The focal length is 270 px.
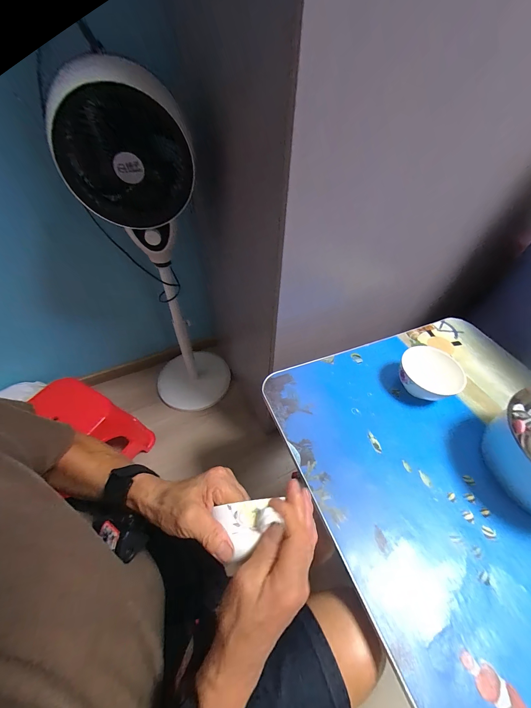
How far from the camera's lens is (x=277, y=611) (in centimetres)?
22.7

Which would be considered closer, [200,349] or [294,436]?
[294,436]

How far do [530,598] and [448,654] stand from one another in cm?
14.3

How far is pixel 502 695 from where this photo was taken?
30.9cm

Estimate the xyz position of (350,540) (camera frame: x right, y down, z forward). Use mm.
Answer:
(124, 272, 400)

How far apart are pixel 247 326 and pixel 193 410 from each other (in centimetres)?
39.8

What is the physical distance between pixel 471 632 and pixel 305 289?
2.177 ft

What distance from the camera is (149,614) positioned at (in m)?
0.300

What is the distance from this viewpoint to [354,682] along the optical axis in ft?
1.113

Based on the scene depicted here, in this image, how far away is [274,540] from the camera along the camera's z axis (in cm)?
26.3

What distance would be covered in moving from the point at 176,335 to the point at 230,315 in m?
0.221

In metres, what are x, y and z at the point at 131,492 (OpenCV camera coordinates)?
(-0.154, 0.159, 0.314)

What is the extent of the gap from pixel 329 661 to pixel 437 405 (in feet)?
1.447

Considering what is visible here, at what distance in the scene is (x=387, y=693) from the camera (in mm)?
663

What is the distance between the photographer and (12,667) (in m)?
0.179

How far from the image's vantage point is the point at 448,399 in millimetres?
554

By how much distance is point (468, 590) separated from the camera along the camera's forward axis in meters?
0.371

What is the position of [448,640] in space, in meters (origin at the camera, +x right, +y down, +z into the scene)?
(0.228, 0.355, 0.340)

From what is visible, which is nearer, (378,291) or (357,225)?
(357,225)

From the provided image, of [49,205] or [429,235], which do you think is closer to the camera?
[49,205]

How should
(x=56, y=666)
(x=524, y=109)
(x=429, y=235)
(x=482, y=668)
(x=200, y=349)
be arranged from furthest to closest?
(x=200, y=349), (x=429, y=235), (x=524, y=109), (x=482, y=668), (x=56, y=666)

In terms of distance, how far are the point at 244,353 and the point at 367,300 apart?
0.620 m

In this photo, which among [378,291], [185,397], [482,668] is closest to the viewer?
[482,668]
